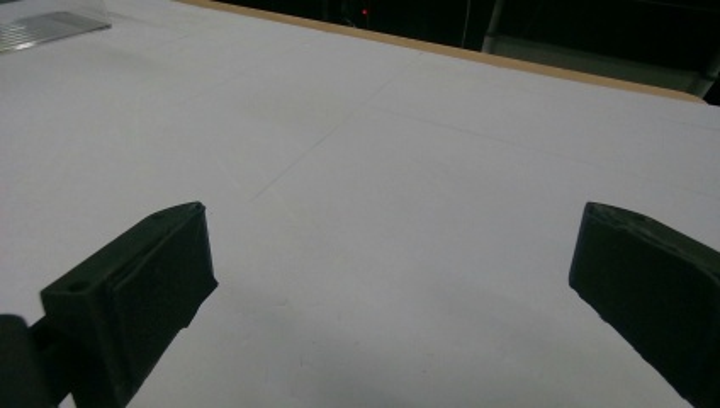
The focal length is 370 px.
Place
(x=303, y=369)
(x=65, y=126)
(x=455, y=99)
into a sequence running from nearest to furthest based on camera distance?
(x=303, y=369), (x=65, y=126), (x=455, y=99)

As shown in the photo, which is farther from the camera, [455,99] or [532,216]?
[455,99]

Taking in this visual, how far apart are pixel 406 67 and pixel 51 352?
352mm

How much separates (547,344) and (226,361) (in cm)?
12.3

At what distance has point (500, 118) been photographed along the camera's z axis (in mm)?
288

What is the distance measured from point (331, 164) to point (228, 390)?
5.48 inches

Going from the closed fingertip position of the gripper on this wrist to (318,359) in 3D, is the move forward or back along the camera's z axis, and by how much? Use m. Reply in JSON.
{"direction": "forward", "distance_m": 0.022}

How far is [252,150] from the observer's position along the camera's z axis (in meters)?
0.23

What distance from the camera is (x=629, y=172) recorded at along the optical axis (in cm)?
24.2

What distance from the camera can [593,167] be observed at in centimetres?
24.4

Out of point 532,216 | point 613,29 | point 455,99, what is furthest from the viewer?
point 613,29

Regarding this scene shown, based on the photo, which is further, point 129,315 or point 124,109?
point 124,109

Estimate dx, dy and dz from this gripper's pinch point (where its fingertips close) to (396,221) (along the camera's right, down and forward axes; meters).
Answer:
(0.011, 0.001, 0.081)

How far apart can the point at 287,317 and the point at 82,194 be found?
0.14 m

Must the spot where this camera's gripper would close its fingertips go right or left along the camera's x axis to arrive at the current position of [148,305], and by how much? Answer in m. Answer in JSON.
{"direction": "left", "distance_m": 0.047}

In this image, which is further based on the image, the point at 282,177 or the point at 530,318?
the point at 282,177

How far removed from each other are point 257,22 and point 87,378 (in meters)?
0.47

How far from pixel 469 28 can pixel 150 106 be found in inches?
58.22

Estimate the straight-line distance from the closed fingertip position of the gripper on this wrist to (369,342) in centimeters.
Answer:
5.3

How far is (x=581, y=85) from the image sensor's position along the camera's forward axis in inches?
13.49

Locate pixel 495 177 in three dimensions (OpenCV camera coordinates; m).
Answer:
(0.085, -0.017, 0.228)

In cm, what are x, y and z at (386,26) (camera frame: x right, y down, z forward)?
(12.8, -82.4, 169.3)

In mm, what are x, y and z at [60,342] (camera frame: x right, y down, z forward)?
(-46, 21, 56)

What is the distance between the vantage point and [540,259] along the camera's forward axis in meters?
0.18

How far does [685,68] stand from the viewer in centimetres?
121.7

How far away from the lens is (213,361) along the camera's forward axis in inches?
5.18

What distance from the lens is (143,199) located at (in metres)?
0.20
